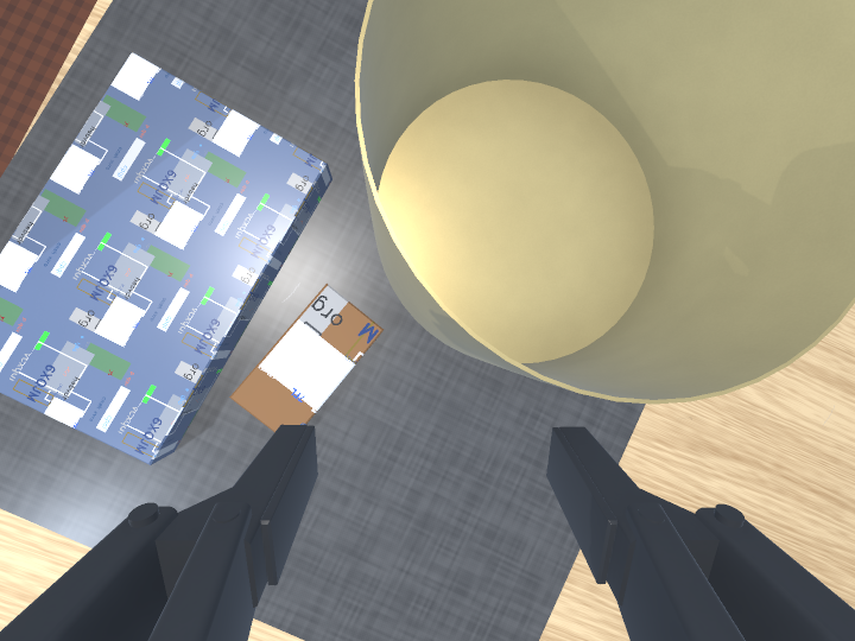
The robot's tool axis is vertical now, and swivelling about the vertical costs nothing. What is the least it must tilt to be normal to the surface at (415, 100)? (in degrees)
89°
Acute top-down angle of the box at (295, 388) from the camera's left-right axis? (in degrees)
51°
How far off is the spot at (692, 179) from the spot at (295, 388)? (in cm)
23 centimeters
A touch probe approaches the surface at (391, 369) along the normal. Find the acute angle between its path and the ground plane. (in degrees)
90°
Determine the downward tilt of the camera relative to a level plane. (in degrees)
83°
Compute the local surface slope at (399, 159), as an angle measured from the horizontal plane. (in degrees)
0°
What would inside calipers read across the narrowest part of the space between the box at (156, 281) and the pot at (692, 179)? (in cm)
2 centimeters
